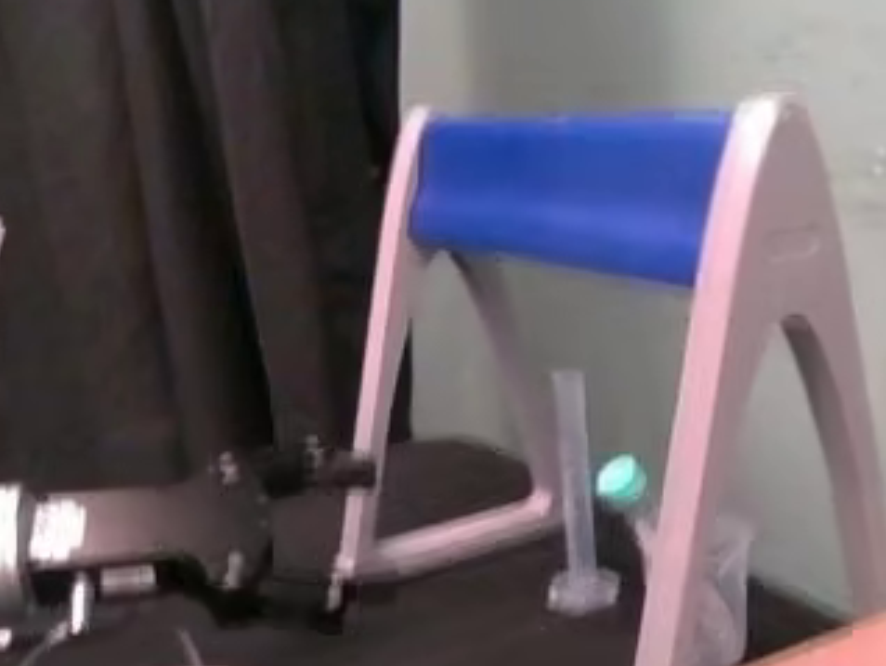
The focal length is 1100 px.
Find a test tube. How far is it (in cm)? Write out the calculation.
Pixel: (586, 589)
Endpoints: (583, 380), (583, 611)
Size in the image = 611 - 380 = 231 px
Real size: about 13.3 cm
Depth = focal length * real size / size in the image = 1100 * 13.3 / 231 = 63.3 cm
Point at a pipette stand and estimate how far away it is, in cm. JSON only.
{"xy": [703, 202], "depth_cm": 42.7}
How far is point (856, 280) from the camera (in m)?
0.883
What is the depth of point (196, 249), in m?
1.070
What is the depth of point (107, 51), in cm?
107.3
